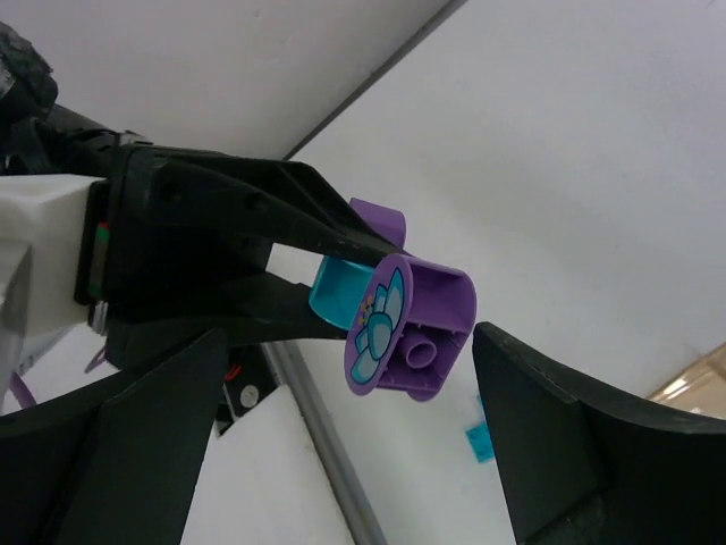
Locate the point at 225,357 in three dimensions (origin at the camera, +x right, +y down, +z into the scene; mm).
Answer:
(-46, 27, 147)

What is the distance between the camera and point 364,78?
0.804 m

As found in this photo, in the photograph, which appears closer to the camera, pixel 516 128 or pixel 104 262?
pixel 104 262

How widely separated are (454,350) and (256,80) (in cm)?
66.8

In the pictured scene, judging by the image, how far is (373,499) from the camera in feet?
1.545

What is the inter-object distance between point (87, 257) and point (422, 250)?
16.89 inches

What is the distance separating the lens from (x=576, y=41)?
559 mm

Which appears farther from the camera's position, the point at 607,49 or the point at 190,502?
the point at 607,49

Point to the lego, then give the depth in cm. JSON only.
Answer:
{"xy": [414, 329], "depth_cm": 17.8}

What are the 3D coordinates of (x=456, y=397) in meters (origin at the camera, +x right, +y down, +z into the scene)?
(0.096, 0.128, 0.468)

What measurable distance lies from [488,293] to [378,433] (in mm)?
196

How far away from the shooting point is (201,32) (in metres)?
0.629

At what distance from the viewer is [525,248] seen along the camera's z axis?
1.615ft

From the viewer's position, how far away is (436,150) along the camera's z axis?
605 mm

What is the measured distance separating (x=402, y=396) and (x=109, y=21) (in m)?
0.596

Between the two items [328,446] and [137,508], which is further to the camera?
[328,446]

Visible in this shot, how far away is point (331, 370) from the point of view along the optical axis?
55.6cm

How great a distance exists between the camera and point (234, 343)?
0.198 meters
